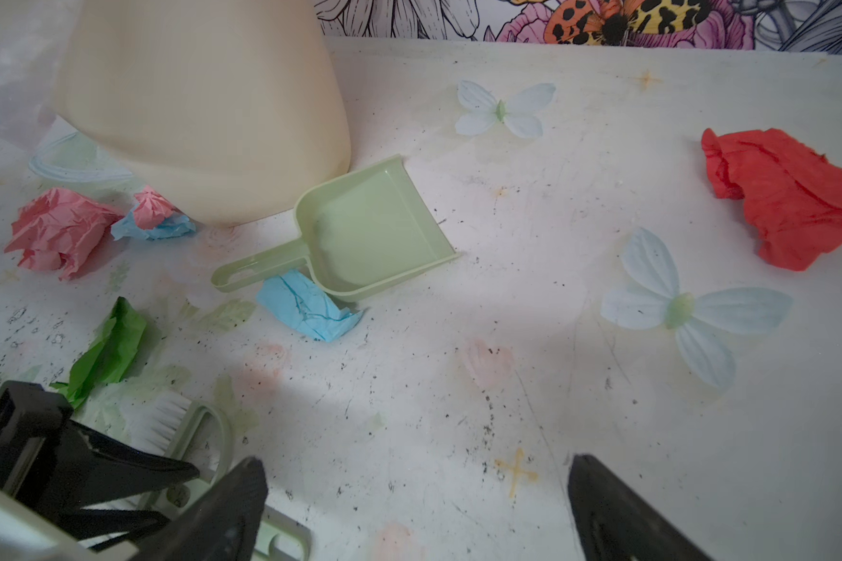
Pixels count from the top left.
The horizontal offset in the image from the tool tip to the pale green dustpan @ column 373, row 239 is 4cm to the left.
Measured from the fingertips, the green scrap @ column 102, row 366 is 32cm away.
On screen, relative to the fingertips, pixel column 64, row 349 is higher.
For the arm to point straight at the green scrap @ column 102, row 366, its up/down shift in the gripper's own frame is 9cm down.
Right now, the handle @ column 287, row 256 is 22cm from the gripper tips.
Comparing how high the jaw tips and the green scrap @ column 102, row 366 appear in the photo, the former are lower.
